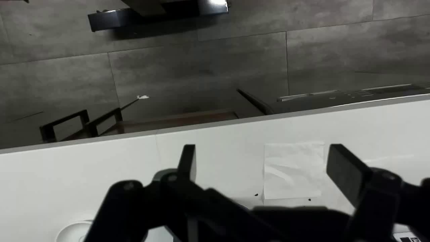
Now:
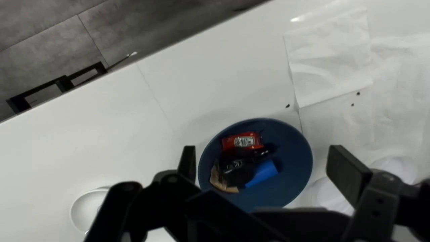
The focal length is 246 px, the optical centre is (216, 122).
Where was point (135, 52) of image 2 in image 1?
[145, 96]
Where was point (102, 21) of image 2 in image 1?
[126, 63]
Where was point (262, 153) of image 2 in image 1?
hidden
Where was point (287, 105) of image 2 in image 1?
[256, 194]
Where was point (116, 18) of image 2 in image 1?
[139, 65]
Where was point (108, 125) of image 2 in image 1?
[116, 173]
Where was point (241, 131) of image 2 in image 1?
hidden
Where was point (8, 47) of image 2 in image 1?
[36, 60]
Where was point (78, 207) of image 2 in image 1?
[65, 234]
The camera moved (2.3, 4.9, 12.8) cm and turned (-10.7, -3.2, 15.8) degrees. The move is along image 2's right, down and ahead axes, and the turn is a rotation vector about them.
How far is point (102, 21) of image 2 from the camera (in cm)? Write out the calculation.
Match in image 1: (126, 63)
Lens distortion: small
With the camera's turn undone = (126, 63) rotated by (10.7, 3.2, -15.8) degrees = (117, 41)
Shift in y = 41 − 21 = 20 px
Pixels from centre = 41 − 122 = -81 px
Depth = (focal length × move down − pixels from centre × move ahead) ÷ shift = (246 × 4.9 − (-81) × 12.8) ÷ 20 = (1205.4 − (-1036.8)) ÷ 20 = 2242.2 ÷ 20 = 112.1 cm
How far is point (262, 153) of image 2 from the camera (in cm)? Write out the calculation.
Match in image 1: hidden, so can't triangulate
Depth by eye ≈ 41.0 cm
